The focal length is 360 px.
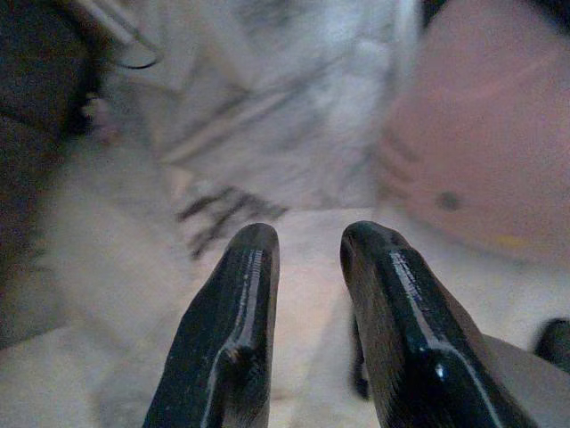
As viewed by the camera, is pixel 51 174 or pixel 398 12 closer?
pixel 398 12

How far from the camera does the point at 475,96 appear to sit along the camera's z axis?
15.33 inches

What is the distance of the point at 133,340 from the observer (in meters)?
0.739

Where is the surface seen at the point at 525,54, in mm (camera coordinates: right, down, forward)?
(236, -157, 358)

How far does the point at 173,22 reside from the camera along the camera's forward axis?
808 mm

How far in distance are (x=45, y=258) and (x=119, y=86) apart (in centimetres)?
44.0

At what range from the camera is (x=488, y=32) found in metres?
0.365

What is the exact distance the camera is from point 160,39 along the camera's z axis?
81.5 centimetres

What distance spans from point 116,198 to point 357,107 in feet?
1.833

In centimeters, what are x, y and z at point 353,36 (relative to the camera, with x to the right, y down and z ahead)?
(12.7, -34.5, 70.6)

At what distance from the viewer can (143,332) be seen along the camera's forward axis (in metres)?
0.730

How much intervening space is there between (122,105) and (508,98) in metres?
0.771

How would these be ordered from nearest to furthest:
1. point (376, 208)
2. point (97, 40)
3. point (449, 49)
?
point (449, 49)
point (376, 208)
point (97, 40)

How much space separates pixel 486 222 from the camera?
490 millimetres

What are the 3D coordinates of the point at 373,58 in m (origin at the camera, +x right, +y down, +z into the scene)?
(0.165, -0.296, 0.693)

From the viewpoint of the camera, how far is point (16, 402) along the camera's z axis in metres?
0.813

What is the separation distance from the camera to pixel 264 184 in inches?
27.22

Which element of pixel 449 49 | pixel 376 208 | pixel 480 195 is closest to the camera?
pixel 449 49

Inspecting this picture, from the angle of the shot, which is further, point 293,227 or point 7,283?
point 7,283

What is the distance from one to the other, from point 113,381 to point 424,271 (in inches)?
32.96

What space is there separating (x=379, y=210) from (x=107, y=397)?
66.0cm

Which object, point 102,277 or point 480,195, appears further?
point 102,277

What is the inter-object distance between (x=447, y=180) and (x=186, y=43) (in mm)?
635
